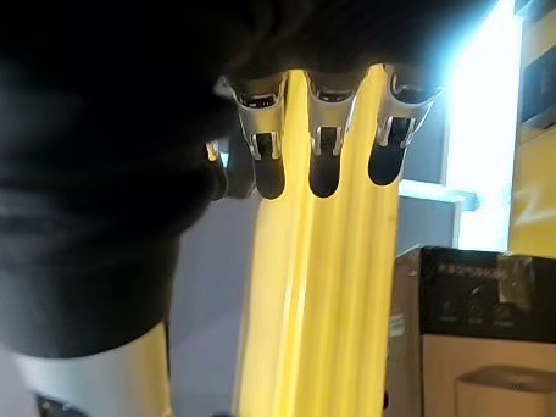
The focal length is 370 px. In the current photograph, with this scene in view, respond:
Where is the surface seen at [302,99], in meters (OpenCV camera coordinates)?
(0.014, -0.059, 0.211)

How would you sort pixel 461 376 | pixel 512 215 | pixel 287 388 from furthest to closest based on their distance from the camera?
pixel 512 215, pixel 461 376, pixel 287 388

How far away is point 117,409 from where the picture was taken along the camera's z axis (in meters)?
0.08

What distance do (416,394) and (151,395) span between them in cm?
39.7

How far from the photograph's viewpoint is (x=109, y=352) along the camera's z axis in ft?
0.26

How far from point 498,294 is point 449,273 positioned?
0.07m

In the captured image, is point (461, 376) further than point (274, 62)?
Yes

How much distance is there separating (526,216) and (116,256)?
0.68 m

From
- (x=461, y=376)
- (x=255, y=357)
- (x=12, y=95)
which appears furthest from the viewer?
(x=461, y=376)

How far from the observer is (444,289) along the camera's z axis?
43.8 cm

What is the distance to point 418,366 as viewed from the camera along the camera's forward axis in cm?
40.3

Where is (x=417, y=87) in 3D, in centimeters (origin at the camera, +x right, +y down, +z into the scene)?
(3.8, -3.3, 10.4)

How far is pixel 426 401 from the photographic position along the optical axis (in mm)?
386

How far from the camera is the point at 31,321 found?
0.232 ft

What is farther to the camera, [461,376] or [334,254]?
[461,376]

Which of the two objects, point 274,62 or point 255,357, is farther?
point 255,357

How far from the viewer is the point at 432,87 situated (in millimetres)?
103

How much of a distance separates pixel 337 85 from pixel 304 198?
0.11 m

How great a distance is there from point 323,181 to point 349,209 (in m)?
0.08

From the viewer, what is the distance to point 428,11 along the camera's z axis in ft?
0.22

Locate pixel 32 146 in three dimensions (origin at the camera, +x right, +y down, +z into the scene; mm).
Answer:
(-32, -8, 51)

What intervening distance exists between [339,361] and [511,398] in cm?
31.8

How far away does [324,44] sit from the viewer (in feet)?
0.23
